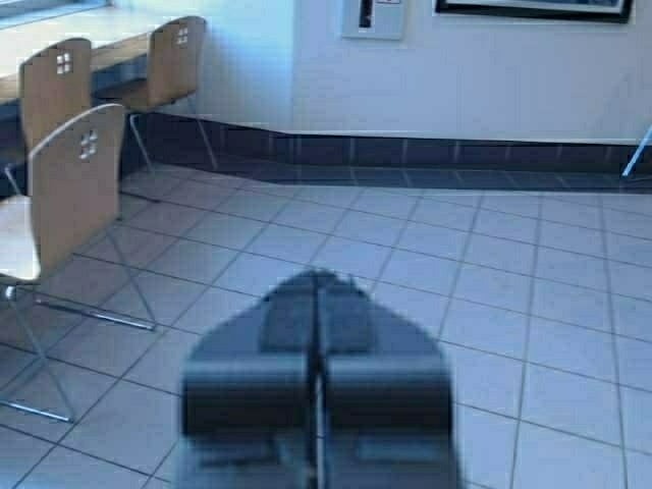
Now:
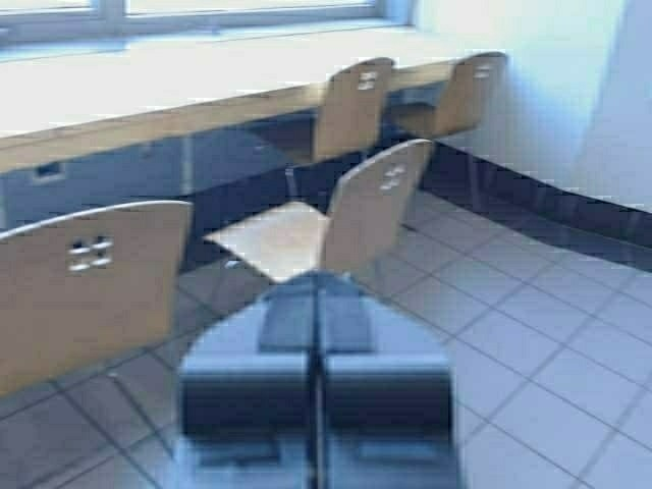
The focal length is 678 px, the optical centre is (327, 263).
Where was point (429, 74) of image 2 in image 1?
[134, 48]
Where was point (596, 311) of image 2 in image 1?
[332, 230]
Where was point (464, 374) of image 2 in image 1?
[223, 315]
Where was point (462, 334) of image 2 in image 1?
[217, 282]
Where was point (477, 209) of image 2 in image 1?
[215, 168]
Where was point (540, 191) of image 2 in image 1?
[269, 140]
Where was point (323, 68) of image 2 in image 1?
[14, 59]
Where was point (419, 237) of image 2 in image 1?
[165, 207]
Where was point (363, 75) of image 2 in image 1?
[58, 59]
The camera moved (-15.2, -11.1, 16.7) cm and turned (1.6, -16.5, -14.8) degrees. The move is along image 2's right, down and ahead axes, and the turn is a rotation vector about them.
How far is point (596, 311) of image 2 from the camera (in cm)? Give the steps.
Match in image 1: (332, 230)
Lens distortion: small
Without the rotation = (332, 230) rotated by (-1.6, 16.5, 14.8) degrees = (537, 276)
Shift in x = 537 - 596 = -59 px
Pixels from centre = 537 - 327 = 210 px
Depth = (focal length · move right - pixels from centre · move ahead) / shift = (678 · (-15.2) - 210 · 16.7) / (-59) = (-10305.6 - 3507) / (-59) = -13812.6 / (-59) = 234.1 cm
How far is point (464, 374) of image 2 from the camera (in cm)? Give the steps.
Match in image 1: (223, 315)
Lens distortion: small
Without the rotation = (223, 315) rotated by (-1.6, 16.5, 14.8) degrees = (405, 331)
Shift in x = 405 - 464 = -59 px
Pixels from centre = 405 - 327 = 78 px
Depth = (focal length · move right - pixels from centre · move ahead) / shift = (678 · (-15.2) - 78 · 16.7) / (-59) = (-10305.6 - 1302.6) / (-59) = -11608.2 / (-59) = 196.7 cm
